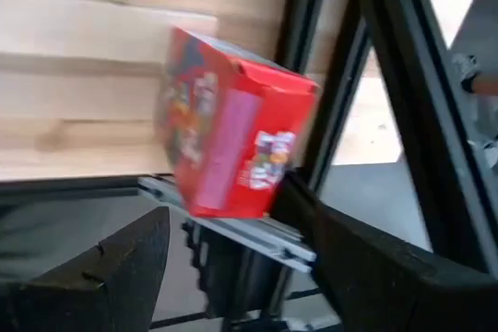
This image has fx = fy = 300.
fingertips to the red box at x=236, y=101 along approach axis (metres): 0.022
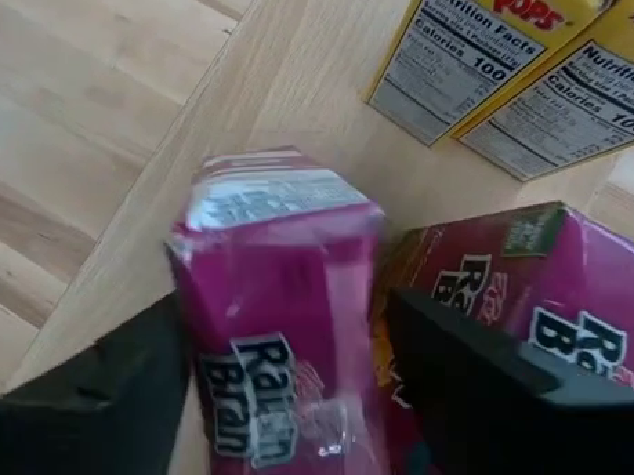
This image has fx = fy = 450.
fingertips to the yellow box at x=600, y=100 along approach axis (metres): 0.042
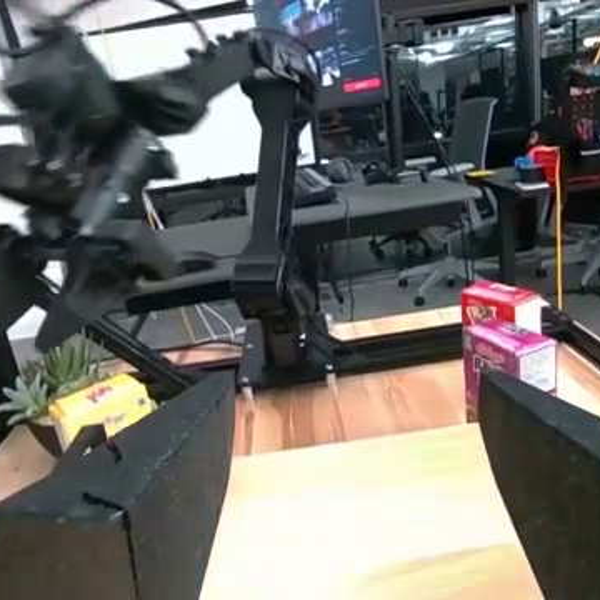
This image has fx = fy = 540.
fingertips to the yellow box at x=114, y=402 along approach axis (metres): 0.300
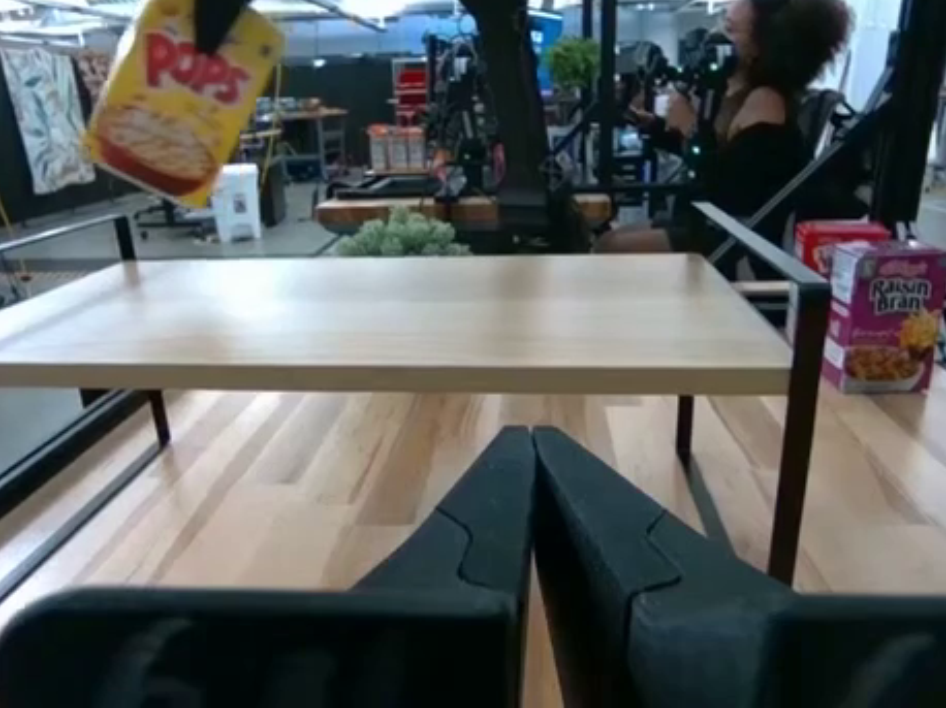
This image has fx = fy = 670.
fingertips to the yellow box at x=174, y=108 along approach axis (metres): 0.316
